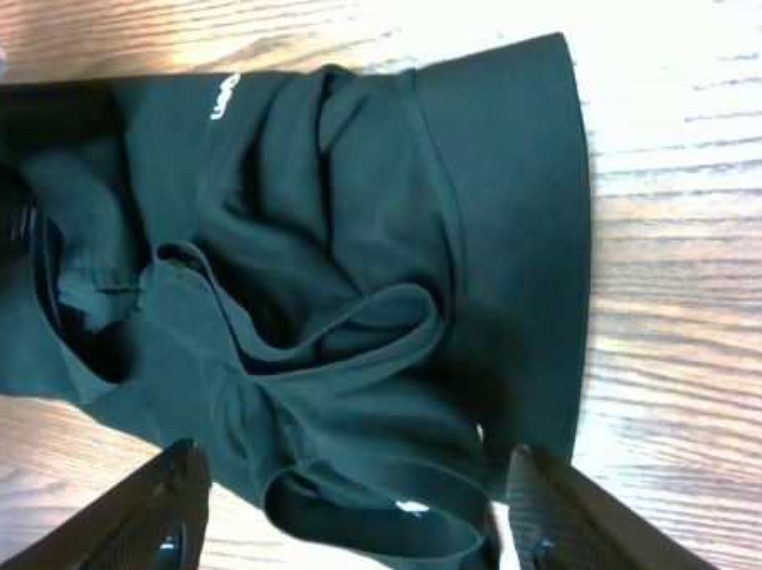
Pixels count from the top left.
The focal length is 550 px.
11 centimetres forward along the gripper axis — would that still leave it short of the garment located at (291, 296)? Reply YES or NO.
YES.

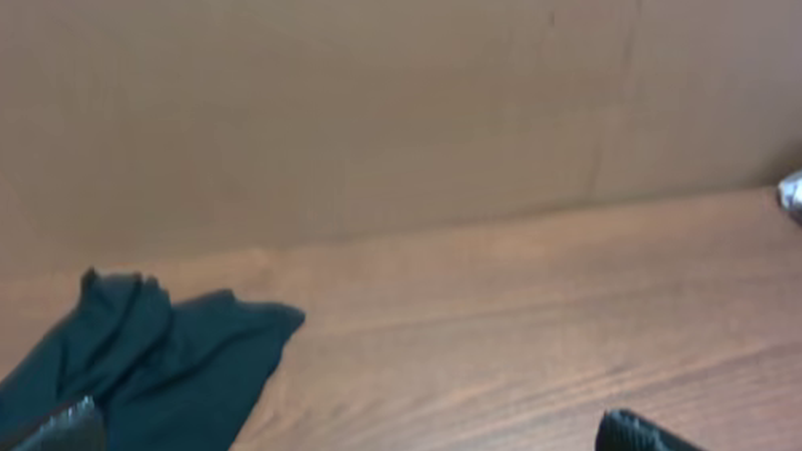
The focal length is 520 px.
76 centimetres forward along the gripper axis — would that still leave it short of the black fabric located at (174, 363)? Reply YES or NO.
NO.

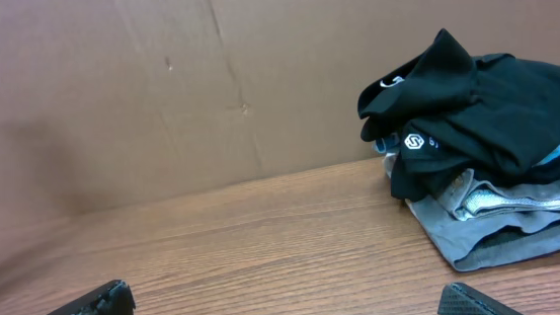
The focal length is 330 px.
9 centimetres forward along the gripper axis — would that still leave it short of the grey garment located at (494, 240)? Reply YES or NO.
YES.

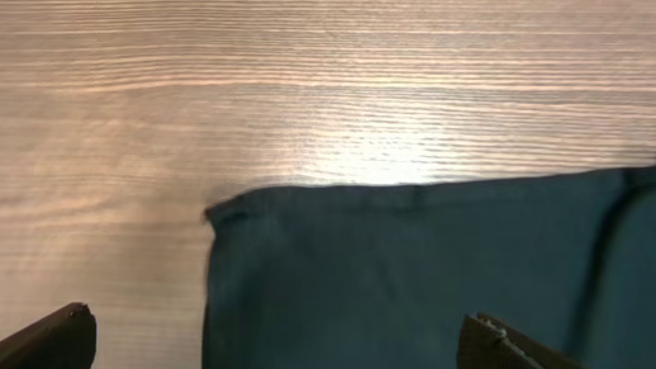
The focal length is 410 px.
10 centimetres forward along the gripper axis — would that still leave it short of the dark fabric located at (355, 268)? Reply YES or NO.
YES.

